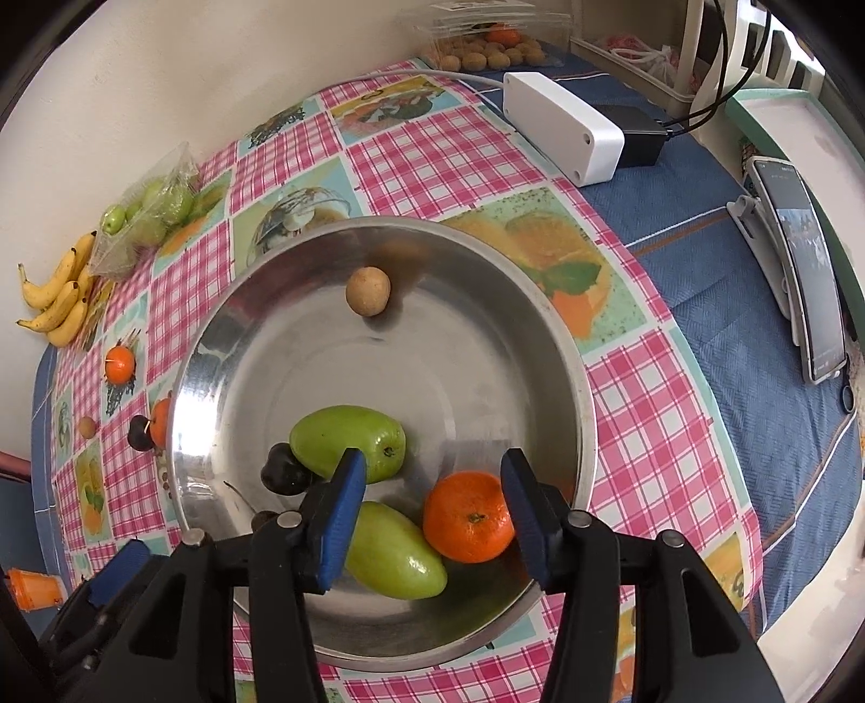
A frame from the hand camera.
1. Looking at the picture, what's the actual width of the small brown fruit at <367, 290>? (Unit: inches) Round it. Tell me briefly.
Approximately 1 inch.
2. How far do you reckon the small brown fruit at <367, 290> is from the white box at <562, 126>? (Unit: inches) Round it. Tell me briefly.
Approximately 7 inches.
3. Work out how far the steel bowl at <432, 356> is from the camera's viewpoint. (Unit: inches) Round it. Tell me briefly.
It's about 7 inches away.
